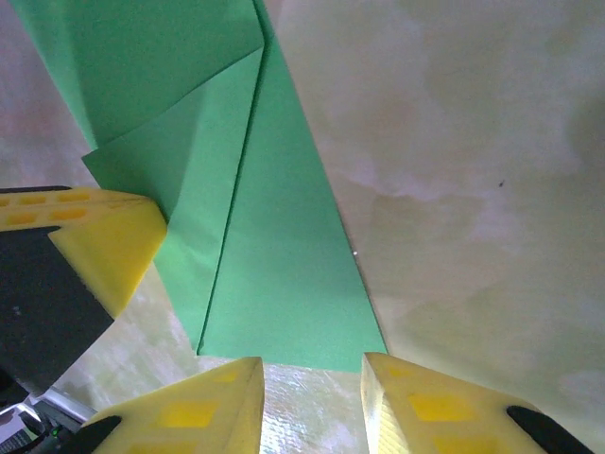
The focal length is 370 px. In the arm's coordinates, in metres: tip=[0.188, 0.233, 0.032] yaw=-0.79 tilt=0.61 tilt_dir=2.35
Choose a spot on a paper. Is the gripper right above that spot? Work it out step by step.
Paper: pixel (284, 275)
Going straight down, the gripper lands at: (353, 324)
Gap right in the picture ≈ -0.025 m
Gap up in the picture ≈ 0.009 m
Picture right, in the arm's axes = (cos(yaw), sin(yaw)) = (cos(-0.79), sin(-0.79)) = (0.704, -0.710)
Picture up, in the arm's axes = (-sin(yaw), cos(yaw)) = (0.710, 0.704)
Move = gap right × picture right + gap up × picture up = -0.025 × (0.704, -0.710) + 0.009 × (0.710, 0.704) = (-0.011, 0.024) m
New position = tip + move = (0.188, 0.233) + (-0.011, 0.024) = (0.177, 0.257) m
Distance to move = √((-0.011)² + 0.024²) = 0.026 m
Lined up (within 0.02 m)? 0.026 ≥ 0.02, so no
